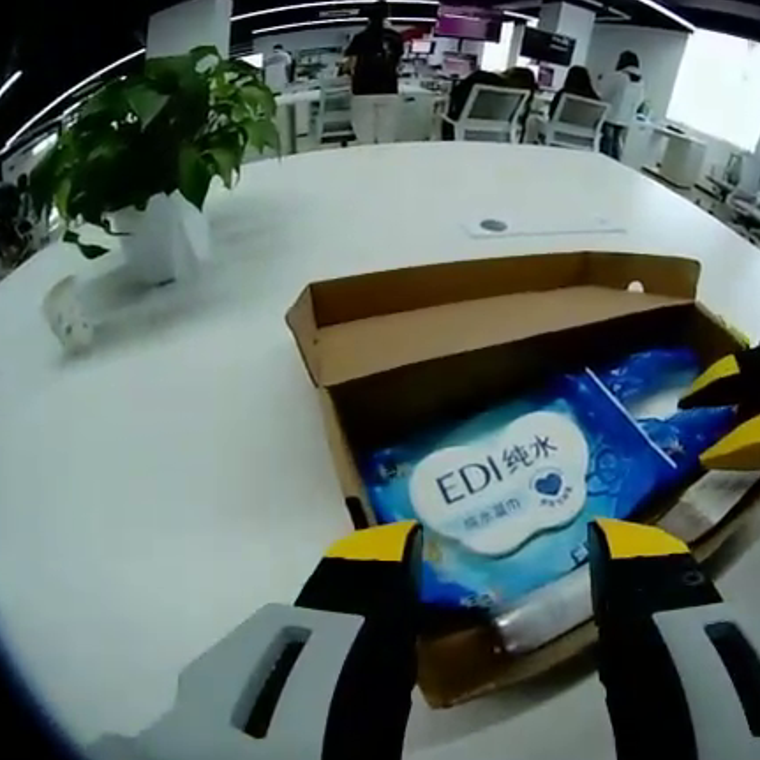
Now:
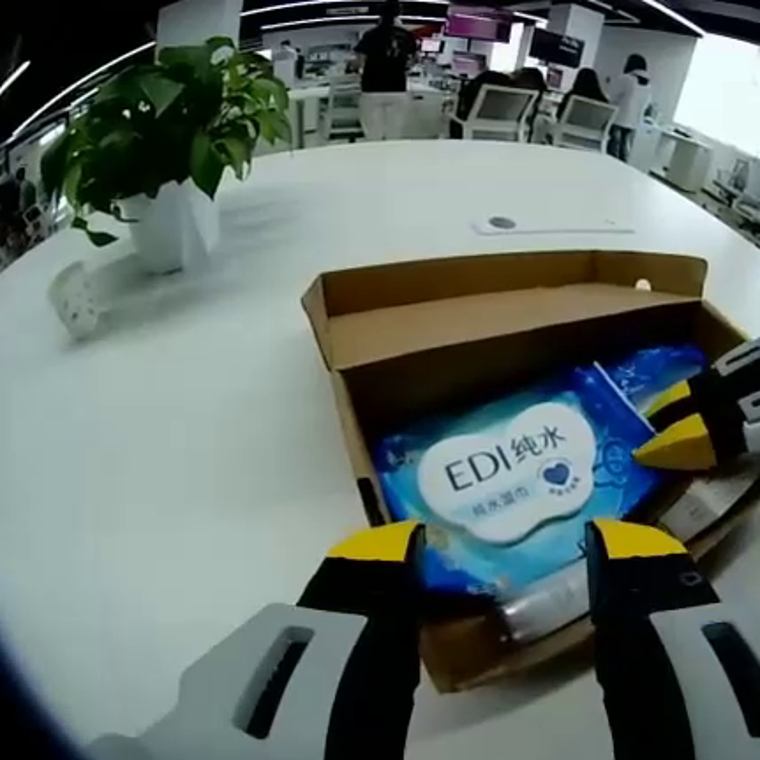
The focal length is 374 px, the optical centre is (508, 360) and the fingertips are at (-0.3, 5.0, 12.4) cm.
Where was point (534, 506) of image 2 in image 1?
[526, 517]
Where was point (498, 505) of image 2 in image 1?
[490, 517]
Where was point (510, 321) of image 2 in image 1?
[501, 330]
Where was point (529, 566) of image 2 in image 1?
[522, 578]
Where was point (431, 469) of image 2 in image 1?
[422, 482]
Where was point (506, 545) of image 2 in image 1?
[499, 557]
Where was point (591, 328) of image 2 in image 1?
[584, 334]
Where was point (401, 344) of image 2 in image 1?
[390, 358]
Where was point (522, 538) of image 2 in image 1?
[515, 550]
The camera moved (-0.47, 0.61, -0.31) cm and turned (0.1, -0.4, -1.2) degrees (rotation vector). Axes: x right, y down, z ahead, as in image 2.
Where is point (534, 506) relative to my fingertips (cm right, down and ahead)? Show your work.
Match in image 1: (526, 517)
Lens distortion: too large to triangulate
Depth ≈ 19.6 cm
Right of the camera ≈ 1.5 cm
Down from the camera ≈ 8.1 cm
Offset = (right, down, depth) - fingertips = (1.5, 8.1, 19.6) - (-0.3, 5.0, 12.4) = (1.8, 3.1, 7.2) cm
Between the fingers? no
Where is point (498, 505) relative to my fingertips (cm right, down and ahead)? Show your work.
Match in image 1: (490, 517)
Lens distortion: too large to triangulate
Depth ≈ 19.4 cm
Right of the camera ≈ -0.6 cm
Down from the camera ≈ 7.9 cm
Offset = (right, down, depth) - fingertips = (-0.6, 7.9, 19.4) - (-0.3, 5.0, 12.4) = (-0.3, 2.9, 7.0) cm
Between the fingers? no
